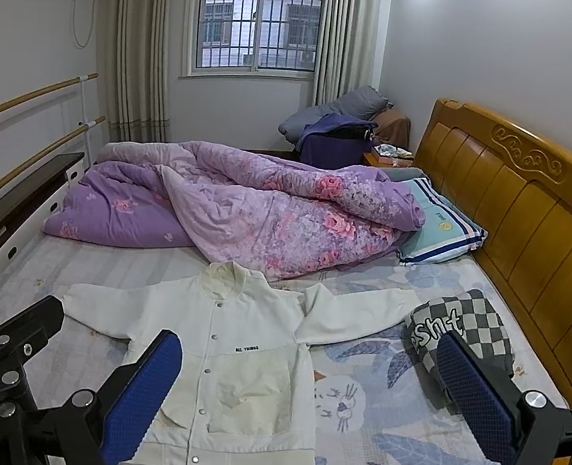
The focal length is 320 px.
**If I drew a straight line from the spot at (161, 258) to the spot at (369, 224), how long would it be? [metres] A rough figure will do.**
Around 0.78 metres.

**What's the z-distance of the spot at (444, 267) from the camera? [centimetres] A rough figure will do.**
113 centimetres.

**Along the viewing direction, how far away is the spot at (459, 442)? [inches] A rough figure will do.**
Somewhere near 22 inches.

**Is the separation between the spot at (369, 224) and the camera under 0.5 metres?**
no

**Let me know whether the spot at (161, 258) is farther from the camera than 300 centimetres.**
no

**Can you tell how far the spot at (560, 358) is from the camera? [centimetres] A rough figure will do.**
That's 63 centimetres.

